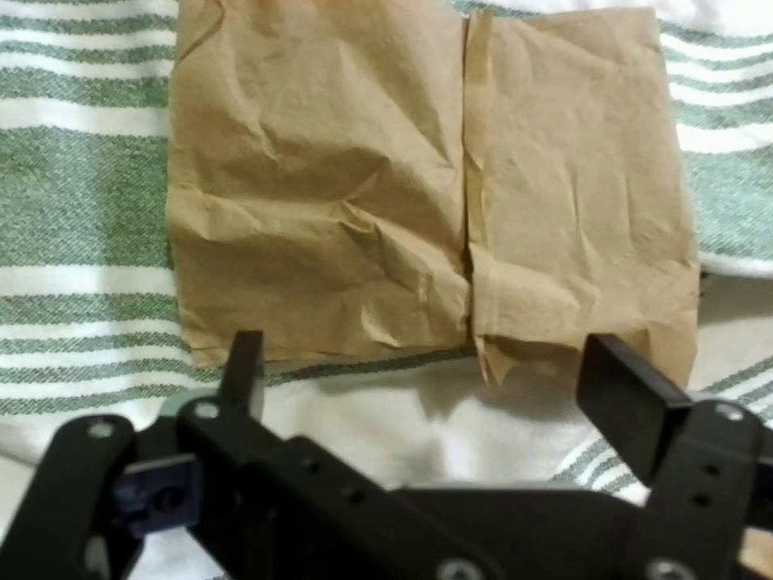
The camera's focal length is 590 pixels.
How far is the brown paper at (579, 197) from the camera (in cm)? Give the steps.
Actual size ~ 8.2 cm
Edge pixels: (468, 202), (683, 194)
Size in pixels = sqrt((683 - 468)**2 + (202 - 194)**2) = 215 px
Distance = focal length * actual size / size in pixels = 590 * 8.2 / 215 = 22.5 cm
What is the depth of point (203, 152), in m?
0.232
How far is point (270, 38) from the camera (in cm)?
22.8
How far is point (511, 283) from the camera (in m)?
0.224
